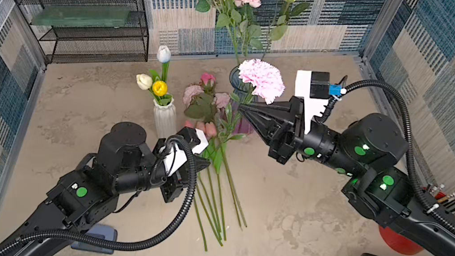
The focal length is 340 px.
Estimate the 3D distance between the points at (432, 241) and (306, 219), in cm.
42.5
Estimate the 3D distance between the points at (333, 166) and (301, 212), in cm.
40.5
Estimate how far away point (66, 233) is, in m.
0.470
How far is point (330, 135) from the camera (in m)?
0.528
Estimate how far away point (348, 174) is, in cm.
53.0
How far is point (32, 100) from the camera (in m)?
1.185
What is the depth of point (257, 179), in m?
0.935
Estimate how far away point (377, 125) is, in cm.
46.5
